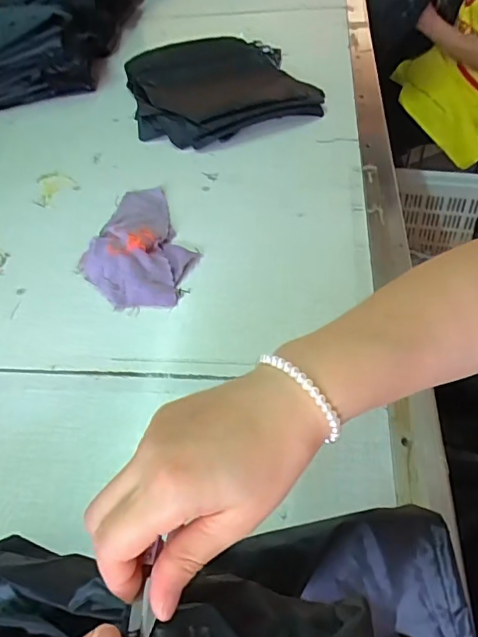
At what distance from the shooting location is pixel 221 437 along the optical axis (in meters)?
0.22

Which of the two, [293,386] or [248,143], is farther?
[248,143]

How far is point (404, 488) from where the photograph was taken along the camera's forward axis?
1.511ft

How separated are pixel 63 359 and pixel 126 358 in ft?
0.25

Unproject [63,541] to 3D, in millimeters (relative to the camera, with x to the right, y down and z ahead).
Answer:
(-157, 199, 444)

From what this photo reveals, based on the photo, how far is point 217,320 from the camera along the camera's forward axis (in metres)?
0.61

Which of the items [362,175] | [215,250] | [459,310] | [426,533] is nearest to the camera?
[459,310]

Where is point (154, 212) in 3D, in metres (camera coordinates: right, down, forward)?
(-0.126, -0.158, 0.743)

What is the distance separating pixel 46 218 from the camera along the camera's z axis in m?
0.78

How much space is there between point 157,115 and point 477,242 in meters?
0.73

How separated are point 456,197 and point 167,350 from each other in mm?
1250

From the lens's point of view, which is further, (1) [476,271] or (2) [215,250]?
(2) [215,250]

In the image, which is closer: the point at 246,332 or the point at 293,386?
the point at 293,386

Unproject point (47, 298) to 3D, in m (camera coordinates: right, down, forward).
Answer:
(-0.255, -0.026, 0.661)

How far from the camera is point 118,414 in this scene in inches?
21.08

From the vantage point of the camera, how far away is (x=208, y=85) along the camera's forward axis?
1.01m

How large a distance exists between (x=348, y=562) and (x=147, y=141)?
2.487 ft

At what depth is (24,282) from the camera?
2.239 ft

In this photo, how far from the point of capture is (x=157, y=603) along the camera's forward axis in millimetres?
215

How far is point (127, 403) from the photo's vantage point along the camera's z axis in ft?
1.78

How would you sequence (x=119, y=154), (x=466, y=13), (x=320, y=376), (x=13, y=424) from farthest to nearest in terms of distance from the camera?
(x=466, y=13) → (x=119, y=154) → (x=13, y=424) → (x=320, y=376)

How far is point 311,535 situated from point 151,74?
940 millimetres

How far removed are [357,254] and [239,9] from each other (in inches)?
45.65
